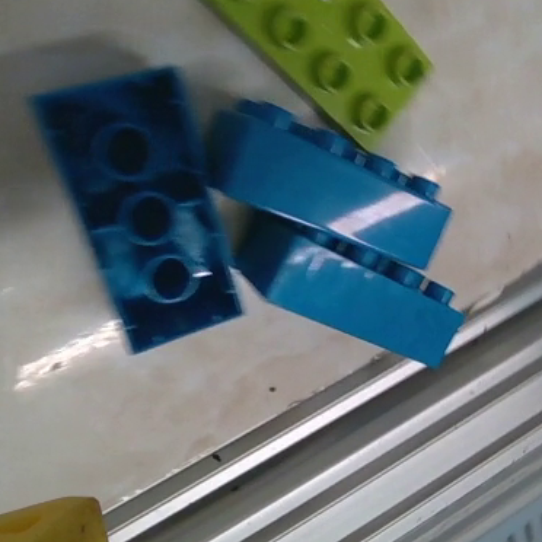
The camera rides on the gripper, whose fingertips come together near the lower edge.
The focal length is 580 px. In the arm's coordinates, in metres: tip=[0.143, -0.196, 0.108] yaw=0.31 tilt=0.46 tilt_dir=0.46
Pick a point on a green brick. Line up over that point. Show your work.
Green brick: at (321, 24)
Where the gripper would land: (190, 325)
Offset right in the picture ~ 0.038 m
Offset up in the picture ~ 0.082 m
Picture right, in the arm's axes = (cos(yaw), sin(yaw)) = (cos(0.31), sin(0.31)) = (0.952, 0.305)
Picture up, in the arm's axes = (-sin(yaw), cos(yaw)) = (-0.305, 0.952)
Move = offset right * picture right + offset up * picture up = 0.038 * (0.952, 0.305) + 0.082 * (-0.305, 0.952) = (0.011, 0.090) m
Target = tip + move = (0.143, -0.196) + (0.011, 0.090) = (0.154, -0.106) m
Distance to move = sqrt(0.011**2 + 0.090**2) = 0.091 m
Lined up before moving (within 0.02 m)? 0.091 >= 0.02, so no
